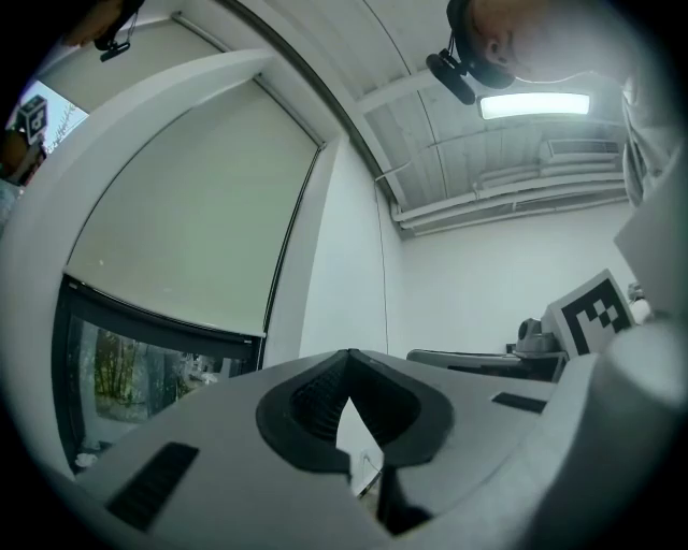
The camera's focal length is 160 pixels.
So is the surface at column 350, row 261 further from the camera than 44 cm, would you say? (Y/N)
Y
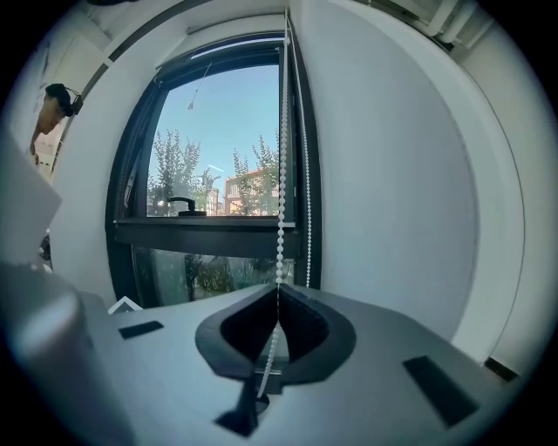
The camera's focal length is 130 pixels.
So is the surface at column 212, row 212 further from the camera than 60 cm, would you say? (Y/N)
N
